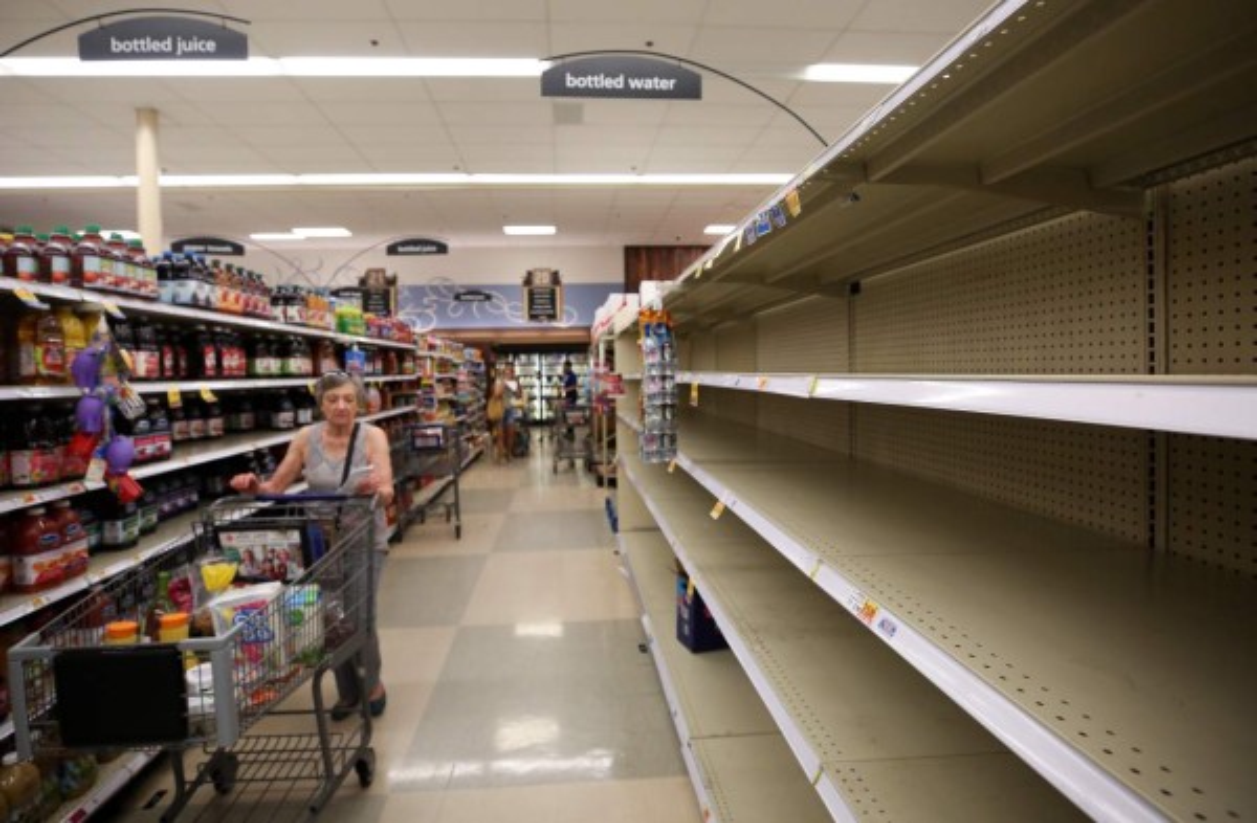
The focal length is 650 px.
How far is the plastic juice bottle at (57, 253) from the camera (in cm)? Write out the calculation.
Edges: (59, 229), (58, 283)
True size ≈ 19.9 cm
Apparent size = √((59 - 58)² + (283 - 229)²) = 54 px
Distance = focal length × true size / apparent size = 650 × 19.9 / 54 = 239.5 cm
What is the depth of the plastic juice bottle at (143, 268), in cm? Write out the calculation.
Edges: (135, 239), (146, 297)
True size ≈ 24.9 cm
Apparent size = √((146 - 135)² + (297 - 239)²) = 59 px
Distance = focal length × true size / apparent size = 650 × 24.9 / 59 = 274.3 cm
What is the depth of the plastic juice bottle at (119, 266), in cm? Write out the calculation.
Edges: (114, 232), (126, 292)
True size ≈ 24.4 cm
Apparent size = √((126 - 114)² + (292 - 232)²) = 61 px
Distance = focal length × true size / apparent size = 650 × 24.4 / 61 = 260.0 cm
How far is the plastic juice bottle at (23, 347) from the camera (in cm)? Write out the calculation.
Edges: (25, 313), (24, 383)
True size ≈ 23.3 cm
Apparent size = √((25 - 24)² + (383 - 313)²) = 70 px
Distance = focal length × true size / apparent size = 650 × 23.3 / 70 = 216.4 cm
